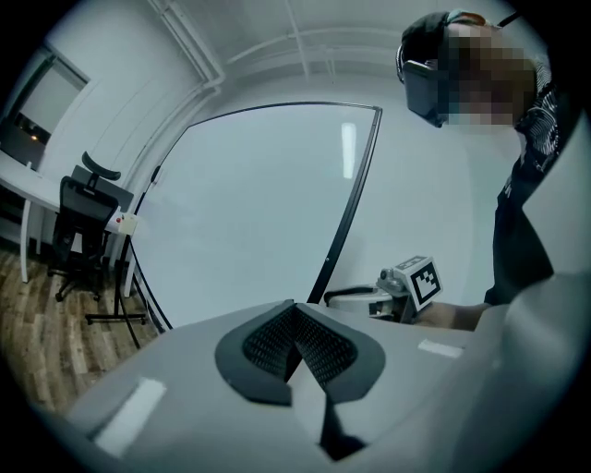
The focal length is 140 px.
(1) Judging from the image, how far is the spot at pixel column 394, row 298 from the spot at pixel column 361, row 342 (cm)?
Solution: 18.8cm.
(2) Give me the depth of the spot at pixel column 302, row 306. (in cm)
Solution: 9.5cm.
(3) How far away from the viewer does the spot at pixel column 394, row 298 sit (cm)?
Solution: 18.4cm.
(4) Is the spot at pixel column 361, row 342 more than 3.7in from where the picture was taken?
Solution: No.
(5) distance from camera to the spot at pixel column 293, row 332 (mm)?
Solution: 94mm.
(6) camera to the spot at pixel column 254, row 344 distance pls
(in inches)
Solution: 2.4in.
